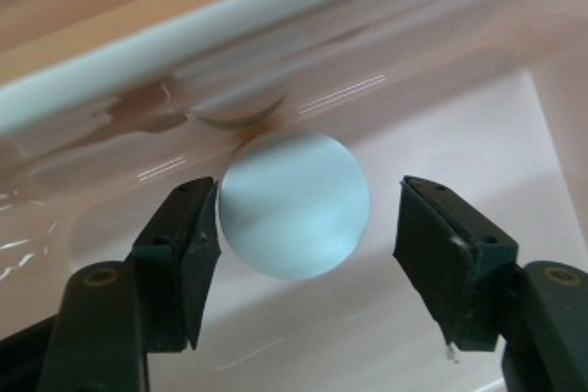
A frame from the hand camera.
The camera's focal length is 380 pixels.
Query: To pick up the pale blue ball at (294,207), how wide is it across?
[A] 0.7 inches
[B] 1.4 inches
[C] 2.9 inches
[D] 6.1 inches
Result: [B]
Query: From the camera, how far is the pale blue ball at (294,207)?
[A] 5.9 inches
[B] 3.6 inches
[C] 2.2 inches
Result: [B]
